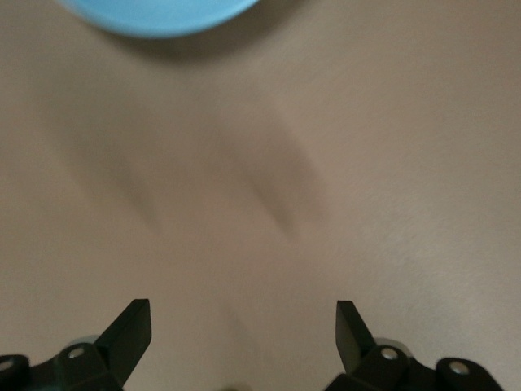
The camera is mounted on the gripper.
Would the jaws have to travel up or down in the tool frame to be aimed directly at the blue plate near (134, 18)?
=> up
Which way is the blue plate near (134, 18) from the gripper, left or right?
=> left
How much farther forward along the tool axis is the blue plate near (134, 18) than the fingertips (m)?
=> 0.028
